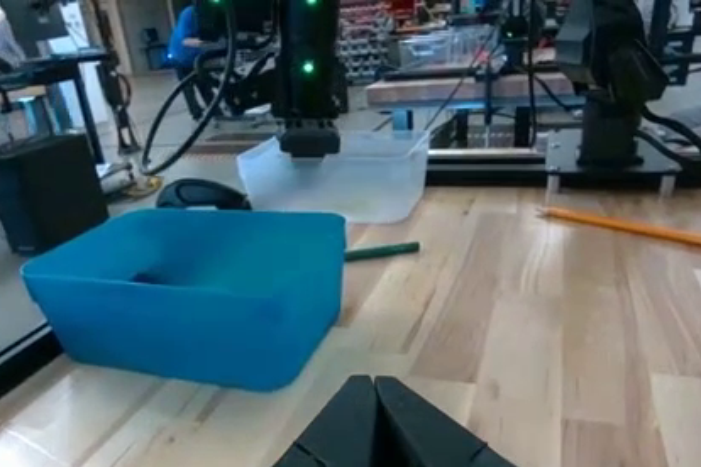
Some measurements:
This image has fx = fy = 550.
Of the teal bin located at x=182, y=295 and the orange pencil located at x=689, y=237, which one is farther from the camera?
orange pencil
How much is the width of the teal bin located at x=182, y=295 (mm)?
196
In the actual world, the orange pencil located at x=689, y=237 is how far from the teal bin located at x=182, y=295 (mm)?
396
